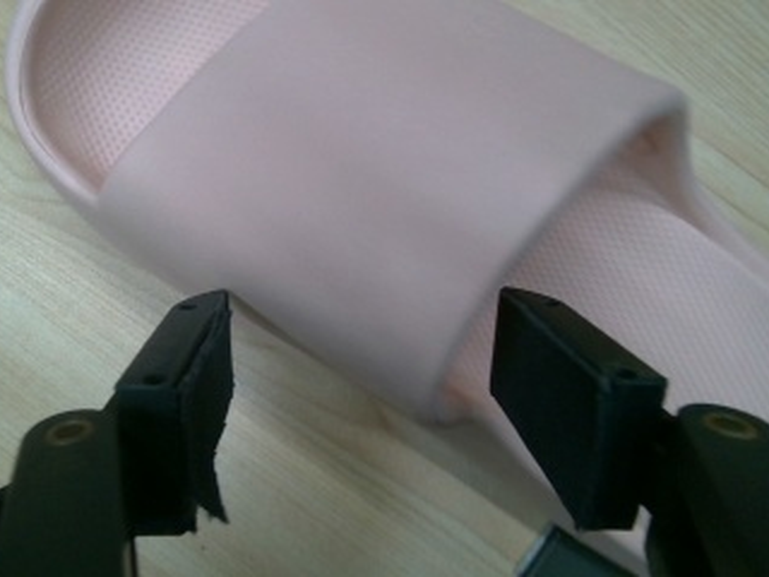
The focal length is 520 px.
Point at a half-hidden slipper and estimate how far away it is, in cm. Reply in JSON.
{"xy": [352, 159], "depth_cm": 13.3}
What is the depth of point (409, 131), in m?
0.133
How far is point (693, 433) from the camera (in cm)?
6.5
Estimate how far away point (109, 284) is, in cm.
15.9
